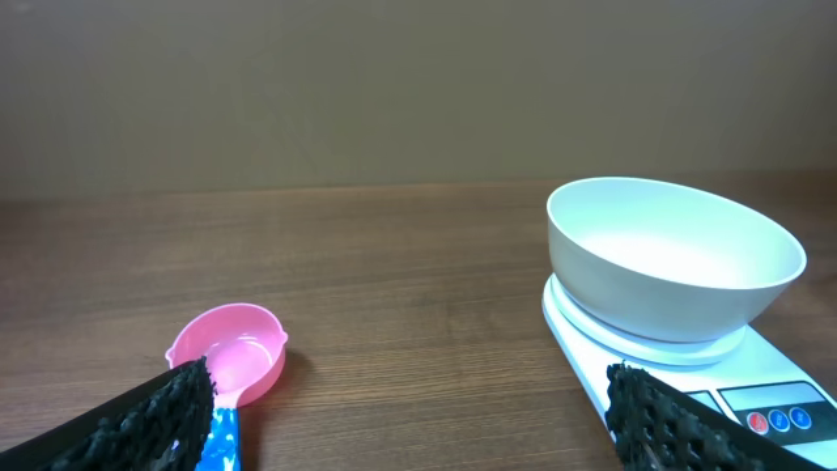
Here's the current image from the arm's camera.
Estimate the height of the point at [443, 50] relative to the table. It's 18.1 cm up.
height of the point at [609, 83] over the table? It's 14.0 cm up.
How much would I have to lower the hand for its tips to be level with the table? I'd estimate 17.1 cm.
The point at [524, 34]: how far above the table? It's 20.1 cm up.
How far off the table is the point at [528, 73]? Its height is 15.3 cm.
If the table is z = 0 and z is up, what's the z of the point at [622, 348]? It's 3.4 cm up.
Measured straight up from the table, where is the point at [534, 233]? It's 0.0 cm up.
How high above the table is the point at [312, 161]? Its height is 3.4 cm.
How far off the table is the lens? The camera is at 24.8 cm.
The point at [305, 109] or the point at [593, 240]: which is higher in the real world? It's the point at [305, 109].
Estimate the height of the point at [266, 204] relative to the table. It's 0.0 cm up.
